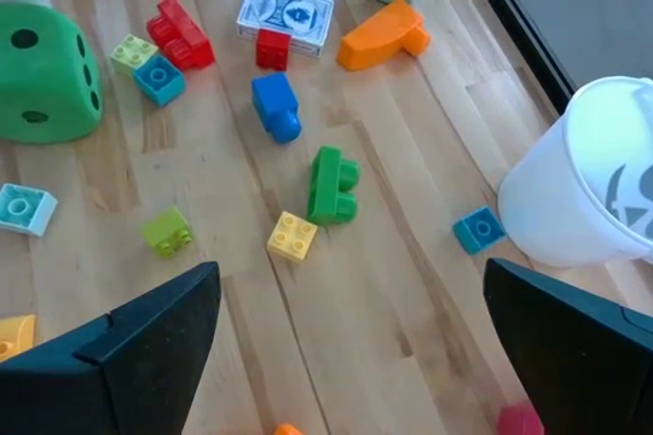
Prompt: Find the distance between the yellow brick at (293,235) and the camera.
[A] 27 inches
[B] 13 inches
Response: [B]

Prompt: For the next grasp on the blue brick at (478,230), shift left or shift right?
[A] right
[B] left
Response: [A]

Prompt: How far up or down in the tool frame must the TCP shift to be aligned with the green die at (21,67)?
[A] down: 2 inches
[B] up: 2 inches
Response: [B]

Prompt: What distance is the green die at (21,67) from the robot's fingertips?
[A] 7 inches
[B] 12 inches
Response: [B]

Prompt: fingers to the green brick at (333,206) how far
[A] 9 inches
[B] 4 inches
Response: [A]

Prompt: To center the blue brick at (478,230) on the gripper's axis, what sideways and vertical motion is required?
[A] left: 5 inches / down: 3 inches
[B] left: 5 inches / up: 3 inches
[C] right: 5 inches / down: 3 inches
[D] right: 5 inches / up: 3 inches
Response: [C]

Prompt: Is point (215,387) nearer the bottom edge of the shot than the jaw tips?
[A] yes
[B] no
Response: [A]

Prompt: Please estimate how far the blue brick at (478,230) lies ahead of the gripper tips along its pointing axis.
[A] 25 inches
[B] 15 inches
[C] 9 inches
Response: [C]

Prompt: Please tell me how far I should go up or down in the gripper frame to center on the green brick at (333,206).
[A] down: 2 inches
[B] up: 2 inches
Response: [A]

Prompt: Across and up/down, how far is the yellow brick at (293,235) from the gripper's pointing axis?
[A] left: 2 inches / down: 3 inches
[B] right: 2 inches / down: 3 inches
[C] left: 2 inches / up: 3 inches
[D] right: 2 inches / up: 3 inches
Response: [A]

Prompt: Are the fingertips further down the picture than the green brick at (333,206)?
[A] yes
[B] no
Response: [A]

